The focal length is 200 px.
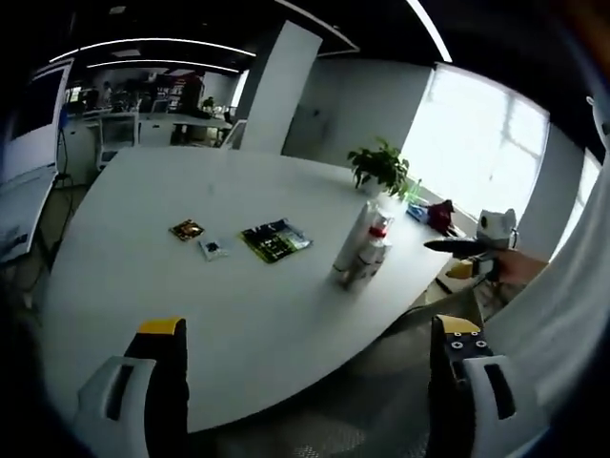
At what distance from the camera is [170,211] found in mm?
414

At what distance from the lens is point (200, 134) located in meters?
3.265

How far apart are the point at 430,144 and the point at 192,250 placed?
2.682 m

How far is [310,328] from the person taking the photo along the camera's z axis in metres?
0.292

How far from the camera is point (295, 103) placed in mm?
2721

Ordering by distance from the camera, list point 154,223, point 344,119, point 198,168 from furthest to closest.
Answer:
point 344,119 > point 198,168 > point 154,223

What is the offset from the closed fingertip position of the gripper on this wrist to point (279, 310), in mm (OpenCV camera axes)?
(-45, 83, 182)

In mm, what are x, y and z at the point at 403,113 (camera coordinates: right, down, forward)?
(1278, -1549, 2166)

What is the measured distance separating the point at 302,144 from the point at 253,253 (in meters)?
3.508

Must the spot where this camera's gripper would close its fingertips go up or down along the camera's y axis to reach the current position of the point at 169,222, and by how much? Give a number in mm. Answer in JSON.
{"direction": "up", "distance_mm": 63}

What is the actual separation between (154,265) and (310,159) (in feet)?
11.250

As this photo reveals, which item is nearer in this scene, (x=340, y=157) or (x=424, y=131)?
(x=424, y=131)

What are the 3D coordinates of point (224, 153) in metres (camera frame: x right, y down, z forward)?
(-0.471, -0.419, 1.000)

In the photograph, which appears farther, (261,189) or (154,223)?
(261,189)

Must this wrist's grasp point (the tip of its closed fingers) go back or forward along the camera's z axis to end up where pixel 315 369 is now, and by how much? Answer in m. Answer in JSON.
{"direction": "forward", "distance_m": 0.107}

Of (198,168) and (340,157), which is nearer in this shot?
(198,168)

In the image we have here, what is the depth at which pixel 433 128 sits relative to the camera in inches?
77.09

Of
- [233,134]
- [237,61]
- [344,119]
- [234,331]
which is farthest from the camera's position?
[237,61]

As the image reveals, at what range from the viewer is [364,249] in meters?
0.361

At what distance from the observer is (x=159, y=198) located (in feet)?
1.443

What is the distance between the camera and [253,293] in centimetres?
31.8

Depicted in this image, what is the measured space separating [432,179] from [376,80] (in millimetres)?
1725

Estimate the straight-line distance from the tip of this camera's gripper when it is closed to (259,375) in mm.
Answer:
168

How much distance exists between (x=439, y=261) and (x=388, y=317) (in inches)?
20.26

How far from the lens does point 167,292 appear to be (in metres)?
0.247

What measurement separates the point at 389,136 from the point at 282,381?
284.8 centimetres

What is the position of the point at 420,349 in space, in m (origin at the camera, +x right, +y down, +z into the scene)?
(0.213, 0.231, 0.287)
